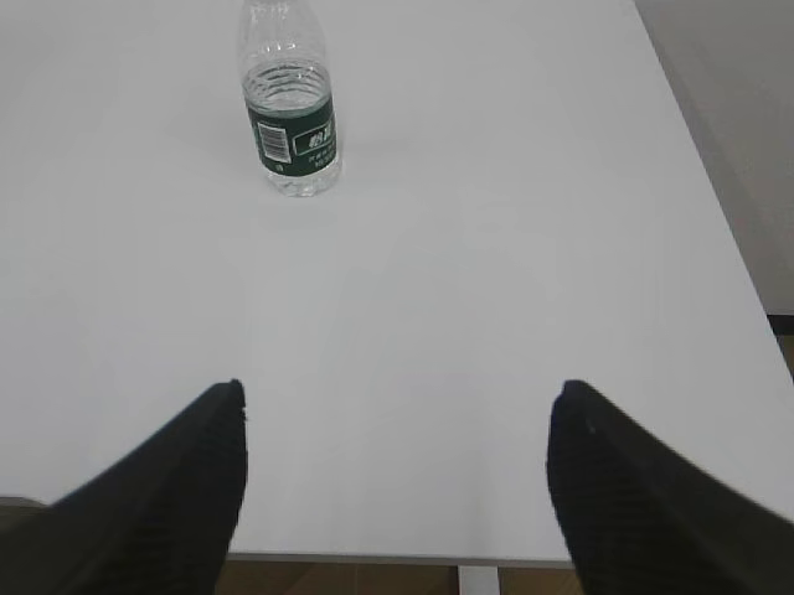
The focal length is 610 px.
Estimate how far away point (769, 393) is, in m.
0.36
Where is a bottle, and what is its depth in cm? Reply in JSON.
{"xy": [292, 102], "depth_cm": 39.5}
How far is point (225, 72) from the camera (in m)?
0.54
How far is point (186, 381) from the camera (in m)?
0.36
